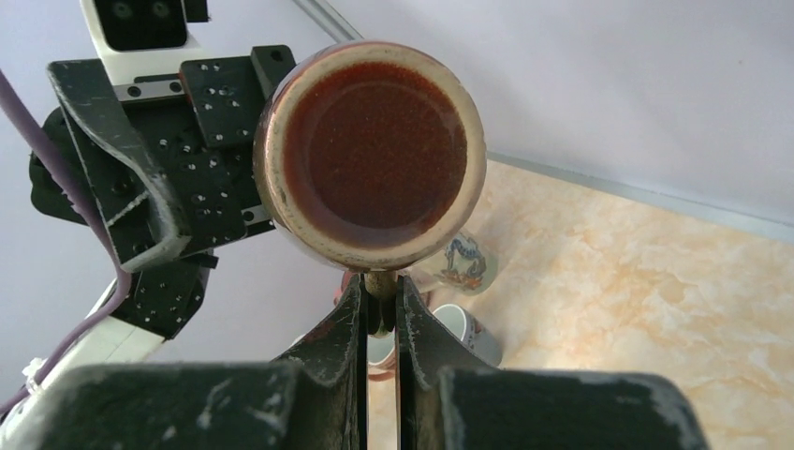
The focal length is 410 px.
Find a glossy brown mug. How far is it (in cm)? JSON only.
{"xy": [371, 142], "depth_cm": 9.9}
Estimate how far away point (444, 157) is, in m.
0.101
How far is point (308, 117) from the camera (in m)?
0.096
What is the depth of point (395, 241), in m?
0.099
